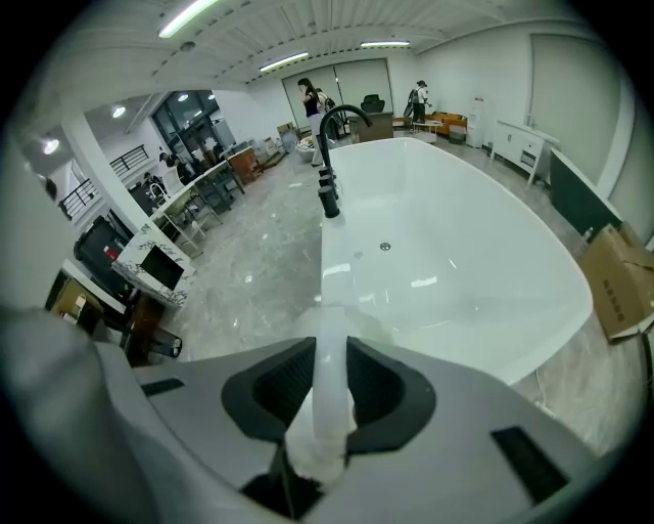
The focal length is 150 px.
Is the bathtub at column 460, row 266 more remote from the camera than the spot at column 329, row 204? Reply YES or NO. YES
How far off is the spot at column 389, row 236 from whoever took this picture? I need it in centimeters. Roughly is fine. ~93 cm
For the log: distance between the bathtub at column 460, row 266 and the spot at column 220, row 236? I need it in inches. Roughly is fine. ~101 in
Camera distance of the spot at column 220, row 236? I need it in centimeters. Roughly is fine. ~189 cm
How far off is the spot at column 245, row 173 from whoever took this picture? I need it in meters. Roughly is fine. ~3.14 m
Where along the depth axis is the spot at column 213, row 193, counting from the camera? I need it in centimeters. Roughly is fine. ~226 cm
